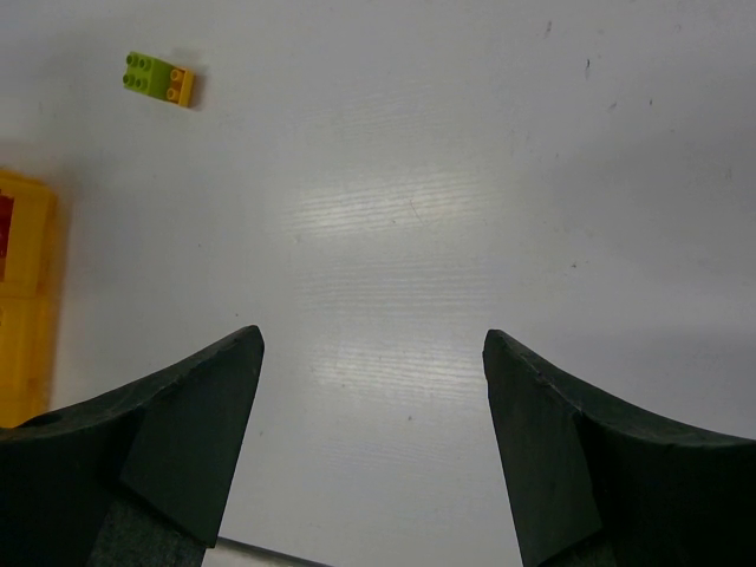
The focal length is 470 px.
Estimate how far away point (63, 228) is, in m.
0.506
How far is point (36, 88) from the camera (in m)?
0.508
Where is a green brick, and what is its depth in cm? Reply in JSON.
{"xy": [148, 73], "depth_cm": 38.7}
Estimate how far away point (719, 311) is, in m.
0.265
